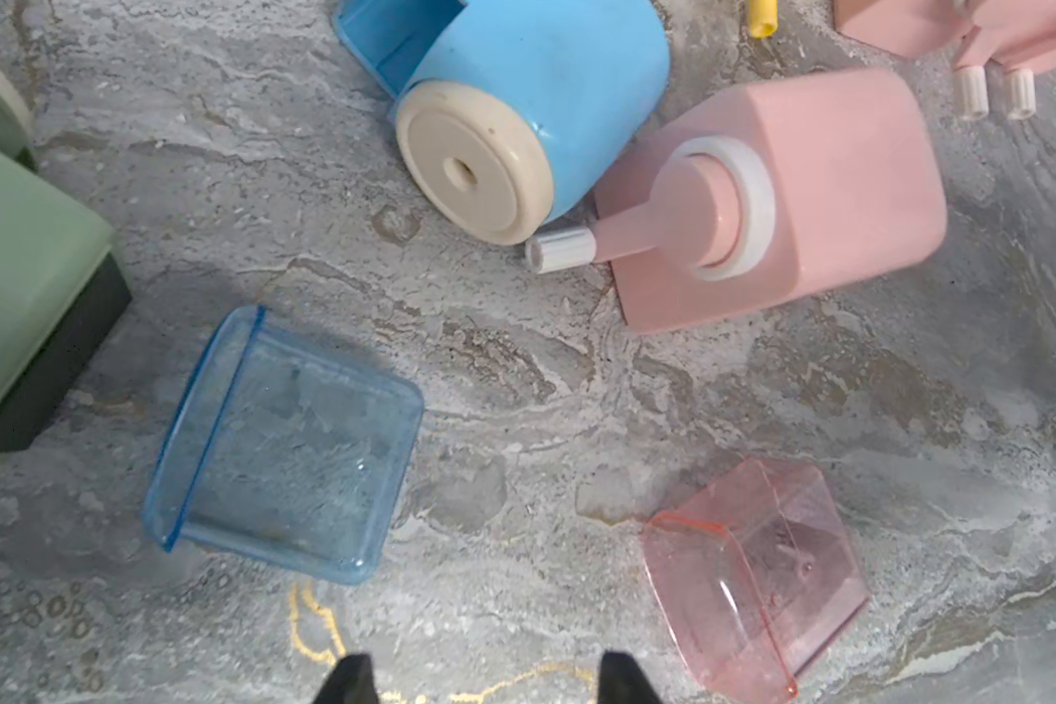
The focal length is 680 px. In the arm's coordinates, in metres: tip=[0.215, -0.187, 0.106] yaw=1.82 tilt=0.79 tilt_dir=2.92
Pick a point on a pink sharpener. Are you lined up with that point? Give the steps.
Pink sharpener: at (793, 201)
Where the gripper would land if lowered straight down: (340, 588)
Gap right in the picture ≈ 0.087 m
Gap up in the picture ≈ 0.087 m
Picture right, in the arm's axes = (cos(yaw), sin(yaw)) = (cos(1.82), sin(1.82)) = (-0.247, 0.969)
Picture up, in the arm's axes = (-sin(yaw), cos(yaw)) = (-0.969, -0.247)
Move = gap right × picture right + gap up × picture up = 0.087 × (-0.247, 0.969) + 0.087 × (-0.969, -0.247) = (-0.106, 0.063) m
Target = tip + move = (0.215, -0.187) + (-0.106, 0.063) = (0.109, -0.124) m
Distance to move = √((-0.106)² + 0.063²) = 0.123 m
Lined up (within 0.02 m)? 0.123 ≥ 0.02, so no
